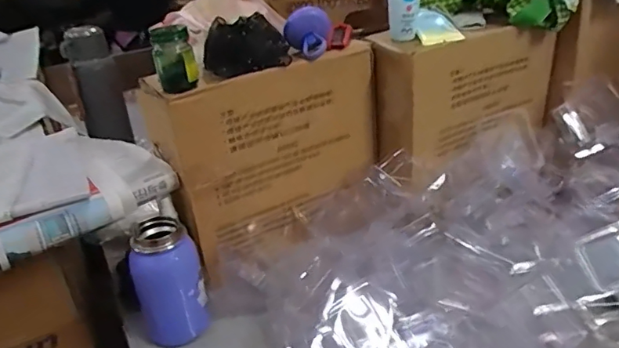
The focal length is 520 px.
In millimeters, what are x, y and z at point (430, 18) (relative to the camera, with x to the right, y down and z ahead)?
(163, -210, 703)

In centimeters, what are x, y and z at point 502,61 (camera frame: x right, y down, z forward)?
(27.3, -15.9, 73.6)

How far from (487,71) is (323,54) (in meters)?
0.239

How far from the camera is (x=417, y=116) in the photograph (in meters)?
0.683

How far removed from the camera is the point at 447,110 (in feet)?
2.333

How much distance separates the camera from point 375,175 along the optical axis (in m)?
0.710

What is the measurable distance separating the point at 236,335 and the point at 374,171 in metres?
0.277

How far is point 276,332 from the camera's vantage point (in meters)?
0.591

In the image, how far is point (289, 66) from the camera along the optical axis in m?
0.633

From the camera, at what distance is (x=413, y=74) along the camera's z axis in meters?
0.649

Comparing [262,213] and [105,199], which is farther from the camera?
[262,213]

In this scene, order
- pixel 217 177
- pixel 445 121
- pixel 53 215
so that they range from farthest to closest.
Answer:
pixel 445 121
pixel 217 177
pixel 53 215

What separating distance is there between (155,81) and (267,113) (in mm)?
151

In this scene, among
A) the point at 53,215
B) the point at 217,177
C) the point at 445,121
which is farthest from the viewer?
the point at 445,121

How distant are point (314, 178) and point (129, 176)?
0.244 metres

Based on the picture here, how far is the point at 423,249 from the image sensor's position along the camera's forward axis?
0.641 metres

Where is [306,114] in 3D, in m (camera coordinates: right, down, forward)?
(-0.004, -0.078, 0.677)

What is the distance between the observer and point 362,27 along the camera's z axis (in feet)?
3.020

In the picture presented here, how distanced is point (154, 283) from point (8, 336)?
21.2 centimetres

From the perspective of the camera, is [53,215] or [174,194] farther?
[174,194]

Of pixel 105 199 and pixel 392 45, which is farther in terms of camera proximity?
pixel 392 45

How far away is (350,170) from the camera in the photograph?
0.748m

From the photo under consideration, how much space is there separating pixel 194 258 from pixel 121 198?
114 millimetres
